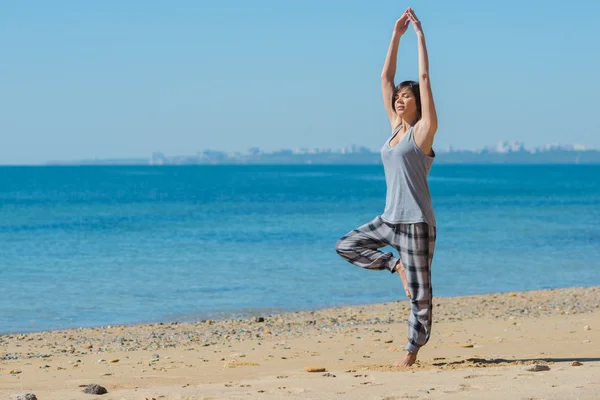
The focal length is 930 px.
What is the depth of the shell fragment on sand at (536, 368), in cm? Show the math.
Opposite edges: (525, 368), (550, 368)
Physical size ≈ 18.4 cm
Size in the image = 550 - 525 = 25 px
Distance from the camera = focal length * physical size / size in the image = 930 * 18.4 / 25 = 684.5 cm
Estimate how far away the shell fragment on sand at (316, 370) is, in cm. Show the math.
Opposite edges: (304, 369), (326, 369)
Physical size ≈ 16.9 cm
Size in the image = 326 - 304 = 22 px
Distance from the camera = focal length * physical size / size in the image = 930 * 16.9 / 22 = 714.4 cm
